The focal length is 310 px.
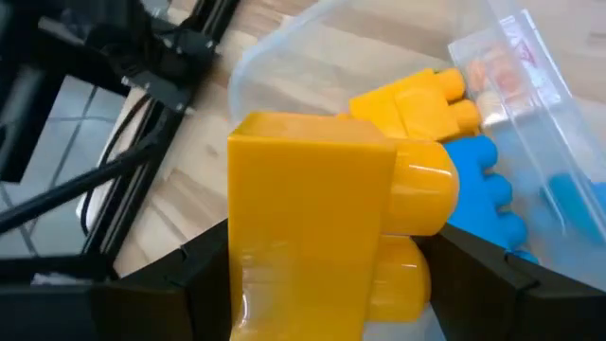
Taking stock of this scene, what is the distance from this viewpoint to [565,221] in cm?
23.8

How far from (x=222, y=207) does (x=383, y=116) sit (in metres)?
0.265

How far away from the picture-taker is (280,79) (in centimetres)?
41.9

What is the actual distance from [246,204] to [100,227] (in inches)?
22.93

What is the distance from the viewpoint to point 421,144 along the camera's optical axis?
0.086m

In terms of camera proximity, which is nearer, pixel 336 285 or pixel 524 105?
pixel 336 285

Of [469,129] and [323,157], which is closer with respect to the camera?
[323,157]

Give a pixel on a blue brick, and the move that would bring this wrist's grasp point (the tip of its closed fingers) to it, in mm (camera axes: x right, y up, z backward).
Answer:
(483, 190), offset (126, 4, -124)

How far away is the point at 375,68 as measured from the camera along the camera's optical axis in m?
0.353

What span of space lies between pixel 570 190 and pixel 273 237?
0.844 feet

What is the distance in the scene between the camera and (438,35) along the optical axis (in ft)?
1.060

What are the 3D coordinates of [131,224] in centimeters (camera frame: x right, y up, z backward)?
(-29.7, -9.2, -52.8)

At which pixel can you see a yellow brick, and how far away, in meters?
(327,223), 0.075 meters

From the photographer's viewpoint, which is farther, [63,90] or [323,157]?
[63,90]

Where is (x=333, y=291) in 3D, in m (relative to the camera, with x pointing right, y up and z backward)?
(0.008, -0.031, -0.080)

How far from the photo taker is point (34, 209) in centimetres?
40.6

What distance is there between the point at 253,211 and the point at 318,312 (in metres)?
0.033

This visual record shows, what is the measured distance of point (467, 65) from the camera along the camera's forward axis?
0.287 meters

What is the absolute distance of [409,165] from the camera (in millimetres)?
80

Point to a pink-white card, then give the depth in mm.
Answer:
[488,70], 278 mm
